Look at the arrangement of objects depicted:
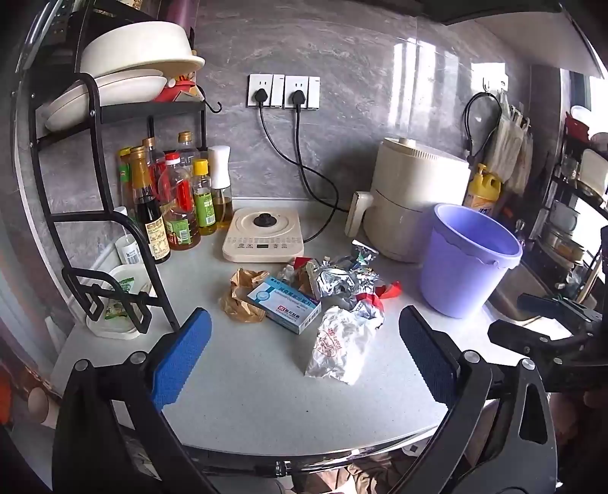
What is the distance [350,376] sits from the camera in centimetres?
26.8

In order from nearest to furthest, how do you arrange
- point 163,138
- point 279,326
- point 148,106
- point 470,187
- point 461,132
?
1. point 148,106
2. point 279,326
3. point 163,138
4. point 461,132
5. point 470,187

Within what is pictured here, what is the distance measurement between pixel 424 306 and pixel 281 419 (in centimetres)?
32.4

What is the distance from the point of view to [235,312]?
0.355 m

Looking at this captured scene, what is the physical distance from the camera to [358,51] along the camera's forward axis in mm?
434

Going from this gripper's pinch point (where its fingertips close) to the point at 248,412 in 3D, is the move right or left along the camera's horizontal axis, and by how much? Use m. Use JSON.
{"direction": "left", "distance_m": 0.067}

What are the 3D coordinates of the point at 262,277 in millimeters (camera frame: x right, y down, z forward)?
(-68, 57, 382)

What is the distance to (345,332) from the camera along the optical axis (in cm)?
30.1

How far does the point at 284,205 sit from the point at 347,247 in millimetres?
221

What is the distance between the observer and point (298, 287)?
15.98 inches

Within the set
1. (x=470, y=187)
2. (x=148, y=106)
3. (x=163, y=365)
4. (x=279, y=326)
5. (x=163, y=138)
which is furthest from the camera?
(x=470, y=187)

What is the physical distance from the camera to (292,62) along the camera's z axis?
1.466 feet

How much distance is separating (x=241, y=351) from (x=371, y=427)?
0.678 feet

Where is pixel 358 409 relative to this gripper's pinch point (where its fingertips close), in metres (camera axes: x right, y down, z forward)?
(0.069, 0.175, 0.105)

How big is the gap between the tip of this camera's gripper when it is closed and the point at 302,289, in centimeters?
26.1

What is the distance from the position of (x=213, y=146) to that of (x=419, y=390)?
0.626m

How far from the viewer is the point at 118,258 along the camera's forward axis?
0.392m

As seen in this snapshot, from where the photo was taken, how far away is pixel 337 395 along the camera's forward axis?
25.4 cm

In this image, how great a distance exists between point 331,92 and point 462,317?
589mm

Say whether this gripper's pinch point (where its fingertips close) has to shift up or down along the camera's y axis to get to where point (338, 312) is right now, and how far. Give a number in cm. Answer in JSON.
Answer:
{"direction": "down", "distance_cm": 6.0}

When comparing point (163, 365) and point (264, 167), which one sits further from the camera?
point (264, 167)

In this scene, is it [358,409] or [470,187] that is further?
[470,187]

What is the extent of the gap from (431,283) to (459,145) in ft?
1.678

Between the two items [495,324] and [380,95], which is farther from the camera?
[380,95]

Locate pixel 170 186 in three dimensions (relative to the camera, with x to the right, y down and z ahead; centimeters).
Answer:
(-27.6, -12.0, 42.1)

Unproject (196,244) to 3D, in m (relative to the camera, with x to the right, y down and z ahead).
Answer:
(-0.253, 0.003, 0.514)

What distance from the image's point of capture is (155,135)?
0.494m
